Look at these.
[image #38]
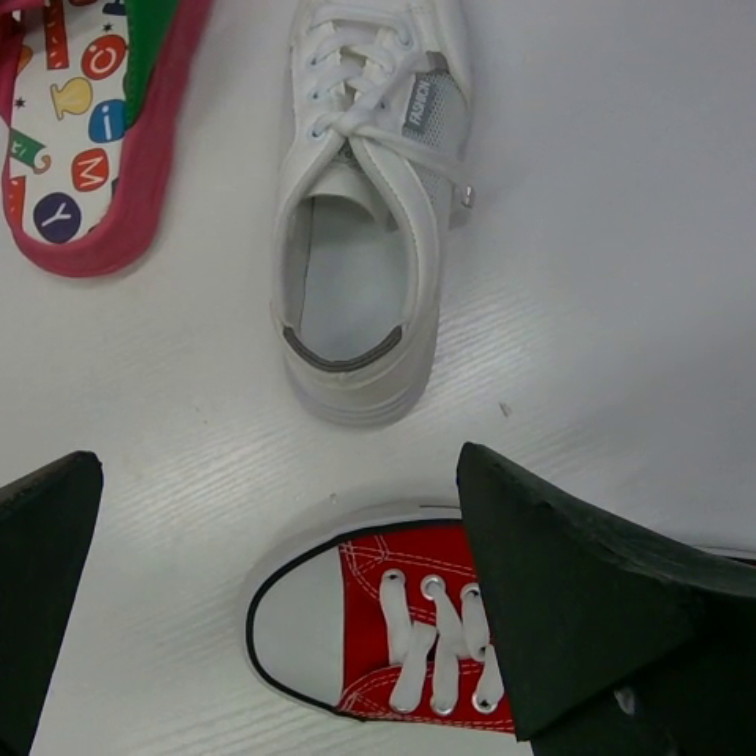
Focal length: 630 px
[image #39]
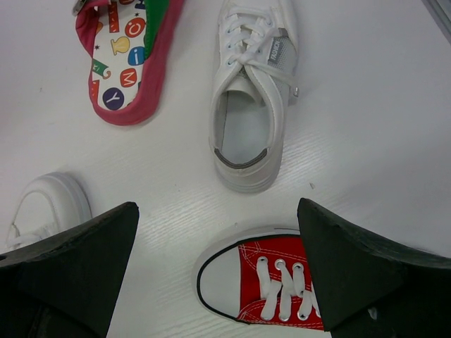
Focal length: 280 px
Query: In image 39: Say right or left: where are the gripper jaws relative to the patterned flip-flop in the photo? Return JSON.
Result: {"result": "right"}
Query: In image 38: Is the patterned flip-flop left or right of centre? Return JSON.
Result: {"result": "left"}
